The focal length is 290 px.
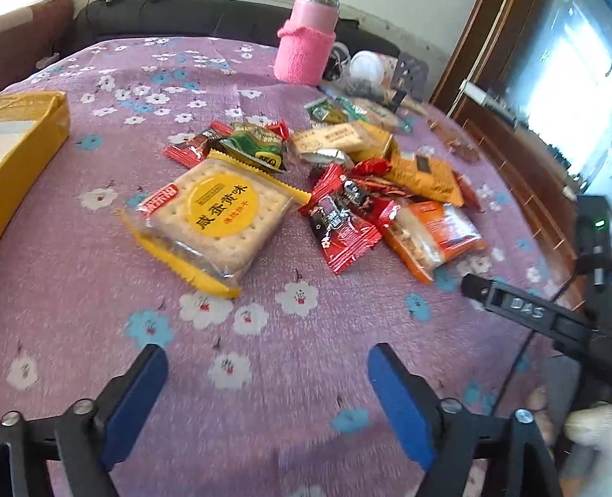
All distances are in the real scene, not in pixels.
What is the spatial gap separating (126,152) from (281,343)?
188 mm

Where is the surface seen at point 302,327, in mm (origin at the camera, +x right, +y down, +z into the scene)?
(-1, 41, 146)

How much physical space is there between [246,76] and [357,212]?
283mm

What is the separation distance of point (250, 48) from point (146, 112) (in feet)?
1.256

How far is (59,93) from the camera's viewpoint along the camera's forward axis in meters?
0.152

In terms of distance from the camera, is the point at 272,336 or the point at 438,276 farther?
the point at 438,276

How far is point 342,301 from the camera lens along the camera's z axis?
0.543 ft

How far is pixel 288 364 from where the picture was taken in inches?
5.10

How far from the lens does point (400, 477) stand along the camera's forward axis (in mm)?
105

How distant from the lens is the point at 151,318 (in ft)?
0.391

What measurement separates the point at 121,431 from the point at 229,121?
0.883ft

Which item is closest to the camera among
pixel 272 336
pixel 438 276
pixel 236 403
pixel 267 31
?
pixel 236 403

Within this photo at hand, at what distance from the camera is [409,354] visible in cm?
15.7

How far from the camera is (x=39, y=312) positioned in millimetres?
94

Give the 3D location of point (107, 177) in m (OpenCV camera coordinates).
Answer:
(-0.138, -0.054, 0.165)

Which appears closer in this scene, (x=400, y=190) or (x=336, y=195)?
(x=336, y=195)

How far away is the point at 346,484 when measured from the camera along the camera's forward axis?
9.8 centimetres
